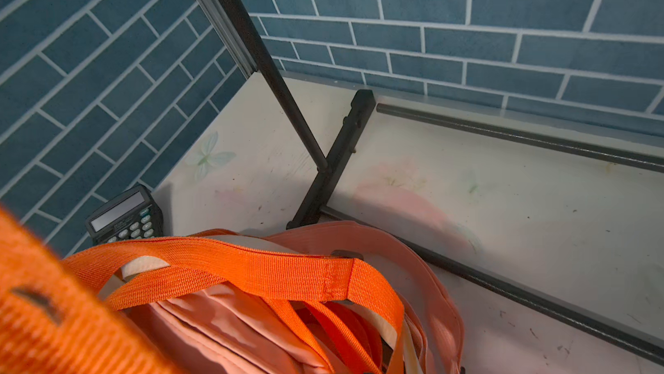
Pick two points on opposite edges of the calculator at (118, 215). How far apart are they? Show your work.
Actual span ≈ 12.3 cm
Opposite edges: (86, 221), (160, 208)
Apparent span = √((160 − 86)² + (221 − 208)²) = 75 px
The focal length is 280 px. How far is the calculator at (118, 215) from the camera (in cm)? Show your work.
Depth = focal length × actual span ÷ apparent span = 280 × 12.3 ÷ 75 = 45.9 cm
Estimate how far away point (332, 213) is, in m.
0.386
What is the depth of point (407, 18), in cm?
37.7
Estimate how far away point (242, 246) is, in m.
0.221
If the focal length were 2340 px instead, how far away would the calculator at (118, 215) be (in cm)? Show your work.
Depth = focal length × actual span ÷ apparent span = 2340 × 12.3 ÷ 75 = 383.8 cm
